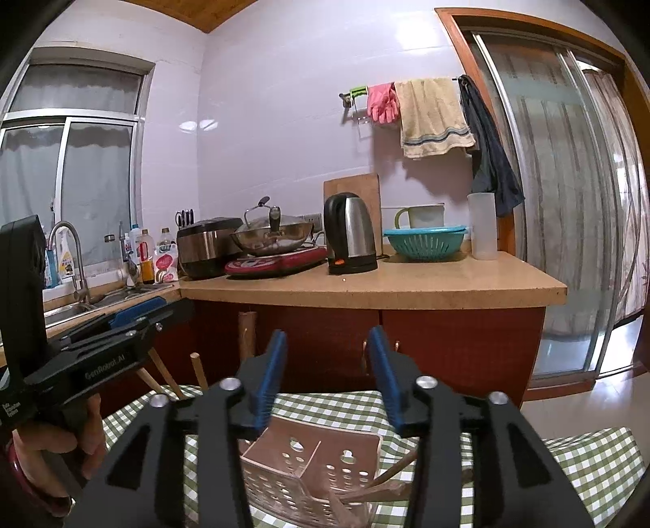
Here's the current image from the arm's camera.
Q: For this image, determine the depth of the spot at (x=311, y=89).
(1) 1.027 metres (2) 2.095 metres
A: (1)
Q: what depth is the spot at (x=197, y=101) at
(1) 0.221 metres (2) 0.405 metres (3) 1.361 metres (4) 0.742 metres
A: (3)
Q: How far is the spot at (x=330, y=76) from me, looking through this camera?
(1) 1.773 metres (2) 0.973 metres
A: (2)
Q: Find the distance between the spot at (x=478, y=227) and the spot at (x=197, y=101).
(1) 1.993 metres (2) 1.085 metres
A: (1)
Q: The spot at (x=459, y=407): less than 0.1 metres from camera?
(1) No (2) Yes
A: (2)
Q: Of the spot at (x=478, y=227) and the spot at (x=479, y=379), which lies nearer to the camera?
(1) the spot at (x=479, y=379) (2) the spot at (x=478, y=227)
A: (1)
